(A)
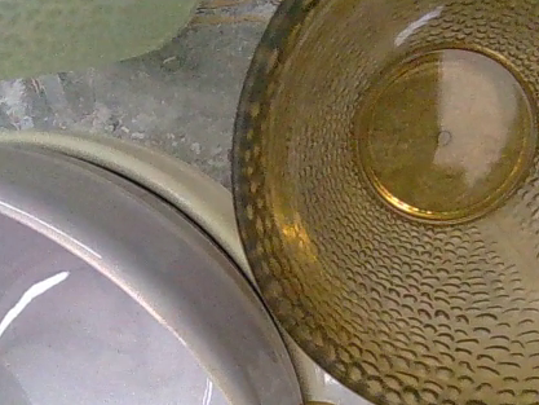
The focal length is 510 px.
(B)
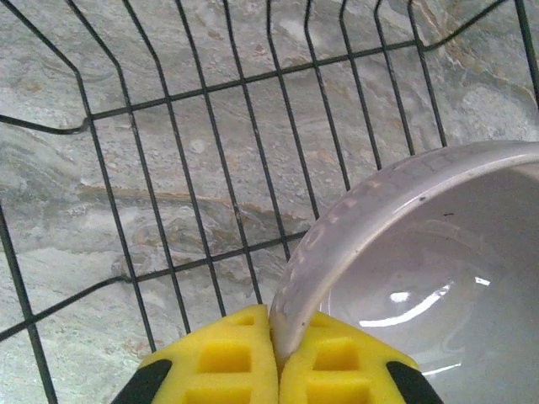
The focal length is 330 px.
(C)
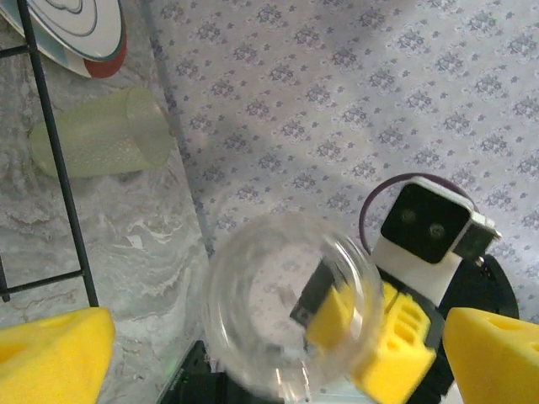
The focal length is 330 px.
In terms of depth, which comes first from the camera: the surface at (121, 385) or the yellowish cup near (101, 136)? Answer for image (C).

the yellowish cup near (101, 136)

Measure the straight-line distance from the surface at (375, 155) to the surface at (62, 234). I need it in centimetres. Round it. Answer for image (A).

10 centimetres

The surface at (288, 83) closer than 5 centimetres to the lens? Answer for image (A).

no

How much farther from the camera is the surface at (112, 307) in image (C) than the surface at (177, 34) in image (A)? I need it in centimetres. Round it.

24 centimetres

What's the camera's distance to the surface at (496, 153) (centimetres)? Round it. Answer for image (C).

66 centimetres

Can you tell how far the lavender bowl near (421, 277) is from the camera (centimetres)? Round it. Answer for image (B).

12 centimetres

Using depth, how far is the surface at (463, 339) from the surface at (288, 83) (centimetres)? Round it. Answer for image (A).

5 centimetres

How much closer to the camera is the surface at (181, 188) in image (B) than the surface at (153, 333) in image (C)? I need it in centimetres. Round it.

22 centimetres

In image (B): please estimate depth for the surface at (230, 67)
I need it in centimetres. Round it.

24 centimetres

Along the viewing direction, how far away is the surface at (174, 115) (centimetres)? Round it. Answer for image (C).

73 centimetres

